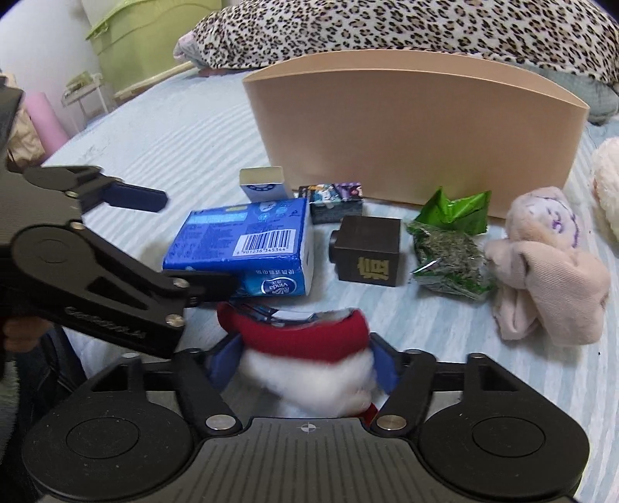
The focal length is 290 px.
<question>How far back from the lens is the surface at 161,340? Tell me briefly.</question>
<answer>Roughly 0.103 m.</answer>
<question>What's the range from the camera to the surface at 133,305? Tell me briefly.</question>
<answer>It's about 0.100 m away.</answer>
<question>Quick one: the surface at 447,158 or the surface at 404,77, which is farther out from the camera? Tell me briefly.</question>
<answer>The surface at 447,158, it's more distant.</answer>
<question>How far away does the surface at 296,366 sit from the point where this was shot? Tell me briefly.</question>
<answer>The depth is 0.113 m.</answer>
<question>Depth to the surface at 367,360, please. Tell me briefly.</question>
<answer>It's roughly 0.112 m from the lens.</answer>
<question>In the actual world, the surface at 404,77 is how far from the surface at 296,366? Tell me briefly.</question>
<answer>About 0.176 m.</answer>
<question>What's the distance to the surface at 443,219 from the camera position? Tell me briefly.</question>
<answer>Roughly 0.187 m from the viewpoint.</answer>
